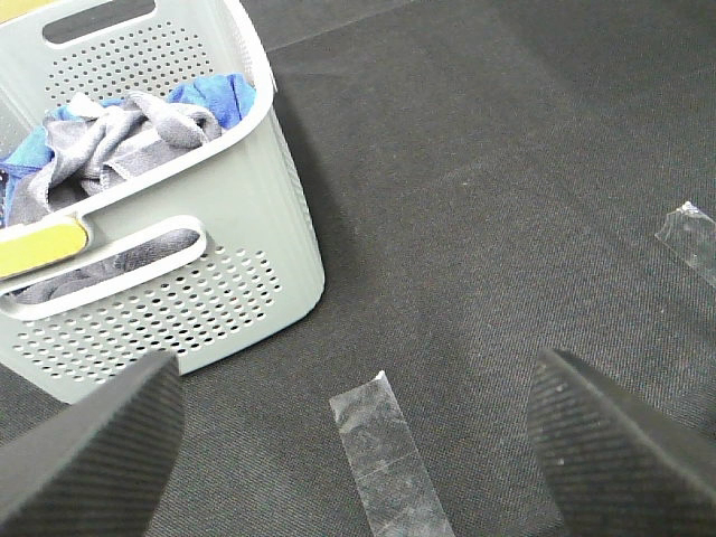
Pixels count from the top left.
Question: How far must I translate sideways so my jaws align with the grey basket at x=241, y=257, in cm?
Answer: 7 centimeters to the left.

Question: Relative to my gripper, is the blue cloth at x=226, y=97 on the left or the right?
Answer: Left.

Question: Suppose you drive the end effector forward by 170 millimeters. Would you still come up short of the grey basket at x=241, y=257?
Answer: Yes.

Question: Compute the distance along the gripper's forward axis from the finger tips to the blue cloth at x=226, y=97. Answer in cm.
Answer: Approx. 43 centimeters.

